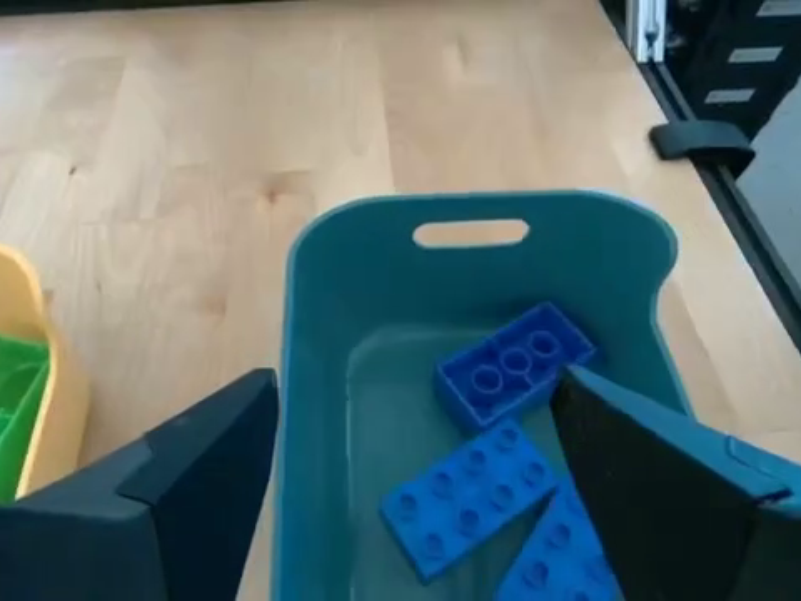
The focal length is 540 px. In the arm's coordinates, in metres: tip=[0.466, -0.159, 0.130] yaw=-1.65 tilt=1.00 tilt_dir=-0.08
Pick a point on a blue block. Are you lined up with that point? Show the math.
Blue block: at (459, 501)
Where the gripper would land, going straight down: (395, 534)
Error right in the image ~ 0.024 m
Error up in the image ~ 0.012 m
Image right, in the arm's axes = (cos(yaw), sin(yaw)) = (cos(-1.65), sin(-1.65)) = (-0.079, -0.997)
Image up, in the arm's axes = (-sin(yaw), cos(yaw)) = (0.997, -0.079)
Move = error right * image right + error up * image up = 0.024 * (-0.079, -0.997) + 0.012 * (0.997, -0.079) = (0.010, -0.025) m
Target = tip + move = (0.466, -0.159) + (0.010, -0.025) = (0.476, -0.184) m
Distance to move = sqrt(0.010**2 + (-0.025)**2) = 0.027 m
Lined up (within 0.02 m)? 0.027 >= 0.02, so no
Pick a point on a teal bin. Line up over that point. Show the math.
Teal bin: at (397, 301)
Where the gripper would land, going straight down: (395, 534)
Error right in the image ~ 0.004 m
Error up in the image ~ 0.099 m
Image right, in the arm's axes = (cos(yaw), sin(yaw)) = (cos(-1.65), sin(-1.65)) = (-0.079, -0.997)
Image up, in the arm's axes = (-sin(yaw), cos(yaw)) = (0.997, -0.079)
Move = error right * image right + error up * image up = 0.004 * (-0.079, -0.997) + 0.099 * (0.997, -0.079) = (0.098, -0.012) m
Target = tip + move = (0.466, -0.159) + (0.098, -0.012) = (0.564, -0.171) m
Distance to move = sqrt(0.098**2 + (-0.012)**2) = 0.099 m
Lined up before moving (within 0.02 m)? 0.099 >= 0.02, so no
